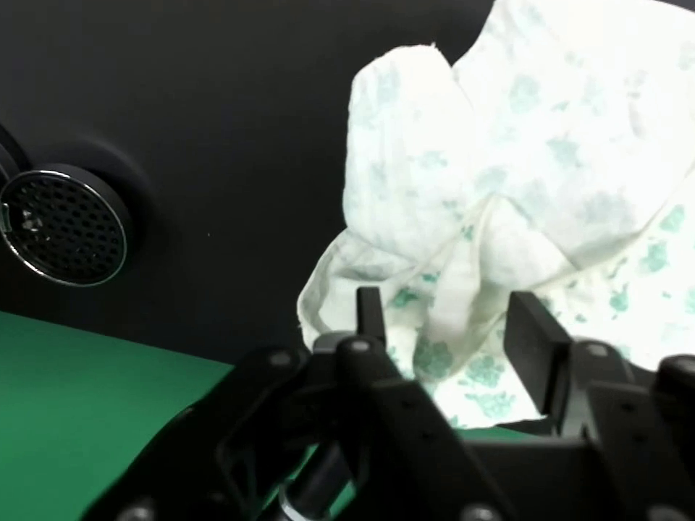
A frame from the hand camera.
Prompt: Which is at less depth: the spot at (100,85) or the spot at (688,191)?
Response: the spot at (688,191)

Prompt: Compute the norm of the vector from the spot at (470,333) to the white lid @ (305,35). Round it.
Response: white lid not visible

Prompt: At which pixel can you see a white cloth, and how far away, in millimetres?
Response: (557,167), 176 millimeters

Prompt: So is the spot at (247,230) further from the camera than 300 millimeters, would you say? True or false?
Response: true

